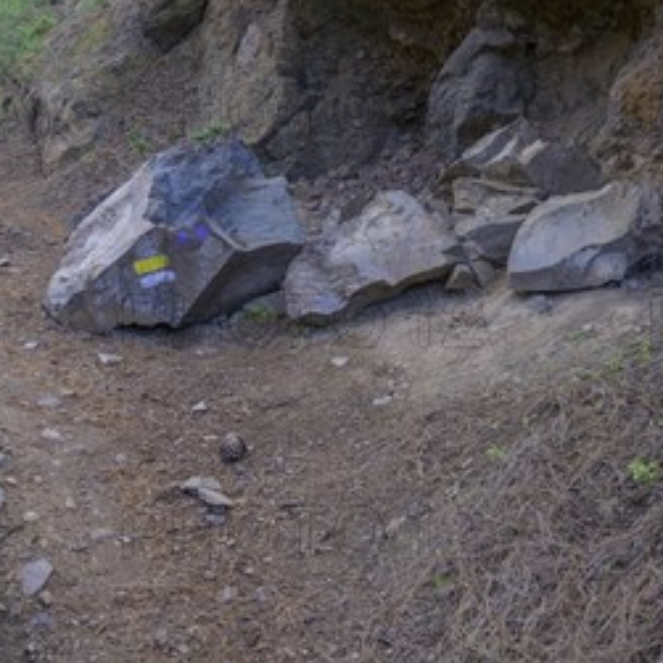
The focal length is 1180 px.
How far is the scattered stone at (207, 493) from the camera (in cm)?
466.4
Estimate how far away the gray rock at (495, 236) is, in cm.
607.0
